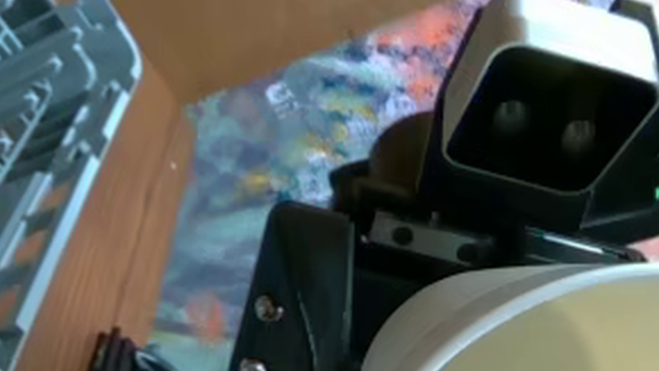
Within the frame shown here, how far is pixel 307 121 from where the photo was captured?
3.181 feet

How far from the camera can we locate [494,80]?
0.178m

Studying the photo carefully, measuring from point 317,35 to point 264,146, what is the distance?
171mm

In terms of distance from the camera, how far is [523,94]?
0.590 ft

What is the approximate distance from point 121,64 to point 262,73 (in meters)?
0.310

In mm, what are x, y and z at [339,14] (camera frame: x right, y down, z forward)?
(12, -201, 890)

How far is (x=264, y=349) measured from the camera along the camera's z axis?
197 millimetres

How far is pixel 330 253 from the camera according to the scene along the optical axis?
184 mm

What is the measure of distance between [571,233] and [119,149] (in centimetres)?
59.9

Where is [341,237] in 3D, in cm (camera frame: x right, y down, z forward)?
(0.3, 1.3, 18.7)

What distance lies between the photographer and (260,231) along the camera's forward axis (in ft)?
3.426

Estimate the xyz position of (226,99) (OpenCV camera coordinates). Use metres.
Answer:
(-0.131, -0.109, 0.951)

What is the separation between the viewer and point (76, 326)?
1.873ft

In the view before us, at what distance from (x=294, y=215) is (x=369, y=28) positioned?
2.433 feet

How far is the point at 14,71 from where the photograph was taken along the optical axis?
0.578 meters

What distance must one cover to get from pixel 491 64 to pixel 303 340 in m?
0.078

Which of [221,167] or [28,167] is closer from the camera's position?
[28,167]

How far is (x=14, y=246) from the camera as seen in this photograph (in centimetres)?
45.0

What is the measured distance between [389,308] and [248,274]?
2.868 ft
